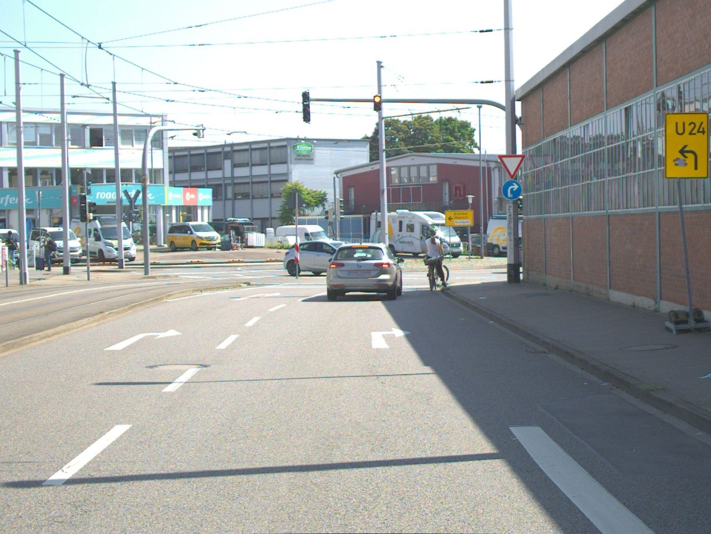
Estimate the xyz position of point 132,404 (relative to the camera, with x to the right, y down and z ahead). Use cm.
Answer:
(-212, 129, 1447)

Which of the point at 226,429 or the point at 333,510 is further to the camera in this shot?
the point at 226,429

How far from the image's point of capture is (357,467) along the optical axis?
10.4m

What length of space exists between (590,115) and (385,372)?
18.0m

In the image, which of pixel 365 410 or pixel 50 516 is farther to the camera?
pixel 365 410

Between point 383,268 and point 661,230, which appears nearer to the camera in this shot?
point 661,230

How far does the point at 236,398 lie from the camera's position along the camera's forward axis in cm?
1493

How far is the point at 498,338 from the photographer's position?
78.1ft

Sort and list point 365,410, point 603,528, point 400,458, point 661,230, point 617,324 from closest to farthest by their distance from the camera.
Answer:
1. point 603,528
2. point 400,458
3. point 365,410
4. point 617,324
5. point 661,230

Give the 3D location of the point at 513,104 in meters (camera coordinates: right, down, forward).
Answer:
(5.50, -5.61, 52.95)

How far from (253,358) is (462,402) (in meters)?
5.85

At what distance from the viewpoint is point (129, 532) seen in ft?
26.3

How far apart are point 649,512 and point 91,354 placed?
515 inches

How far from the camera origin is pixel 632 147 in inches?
1155

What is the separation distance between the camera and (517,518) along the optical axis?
333 inches

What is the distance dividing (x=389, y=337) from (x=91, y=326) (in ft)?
20.2

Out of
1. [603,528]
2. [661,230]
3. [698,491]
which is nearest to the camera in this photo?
[603,528]

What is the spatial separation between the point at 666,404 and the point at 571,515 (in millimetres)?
5463

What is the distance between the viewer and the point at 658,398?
14.3m

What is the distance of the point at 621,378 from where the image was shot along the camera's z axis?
16.4 metres

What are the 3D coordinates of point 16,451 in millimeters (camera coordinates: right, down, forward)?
(-2510, 1360, 11306)

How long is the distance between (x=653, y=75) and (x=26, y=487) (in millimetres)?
19615

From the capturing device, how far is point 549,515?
853 cm
